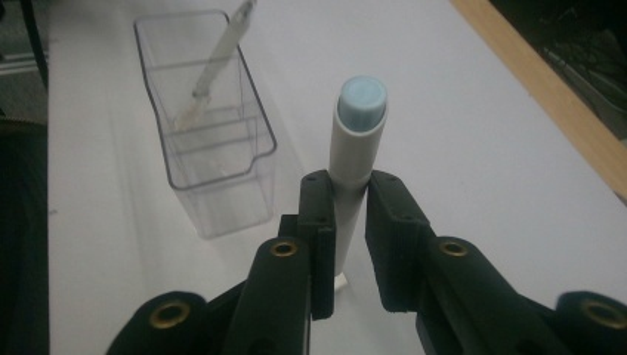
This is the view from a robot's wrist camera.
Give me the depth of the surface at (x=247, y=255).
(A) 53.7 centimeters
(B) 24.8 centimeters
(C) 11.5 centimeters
(B) 24.8 centimeters

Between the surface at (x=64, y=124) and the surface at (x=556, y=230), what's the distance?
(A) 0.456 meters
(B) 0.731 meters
(A) 0.456 meters

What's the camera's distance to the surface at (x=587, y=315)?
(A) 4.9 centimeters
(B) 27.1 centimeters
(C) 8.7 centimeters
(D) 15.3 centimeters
(A) 4.9 centimeters

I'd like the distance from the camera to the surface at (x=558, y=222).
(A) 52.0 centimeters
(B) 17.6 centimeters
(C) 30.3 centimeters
(C) 30.3 centimeters

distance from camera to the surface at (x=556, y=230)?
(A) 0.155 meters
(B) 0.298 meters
(B) 0.298 meters

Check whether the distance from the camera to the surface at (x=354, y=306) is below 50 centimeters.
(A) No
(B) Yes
(B) Yes

